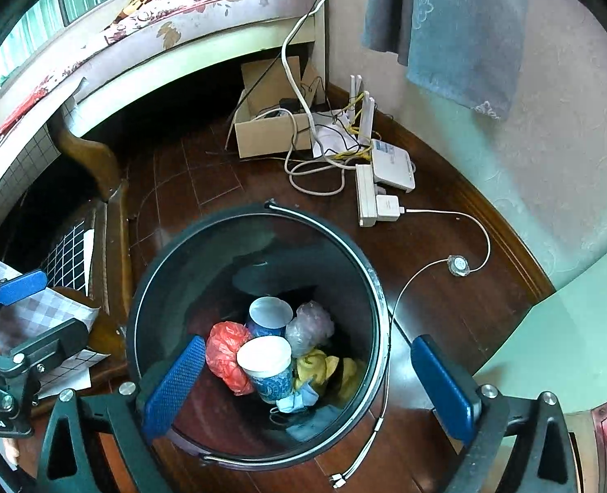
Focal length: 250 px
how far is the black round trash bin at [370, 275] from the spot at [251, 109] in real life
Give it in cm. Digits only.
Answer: 77.1
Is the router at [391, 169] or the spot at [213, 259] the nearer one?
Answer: spot at [213, 259]
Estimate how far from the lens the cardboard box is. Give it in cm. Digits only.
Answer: 60.0
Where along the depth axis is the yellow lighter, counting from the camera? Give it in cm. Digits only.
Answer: no yellow lighter in view
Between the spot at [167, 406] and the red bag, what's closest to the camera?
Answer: spot at [167, 406]
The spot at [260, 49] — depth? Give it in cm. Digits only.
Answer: 57.8
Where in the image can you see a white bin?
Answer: can't see any white bin
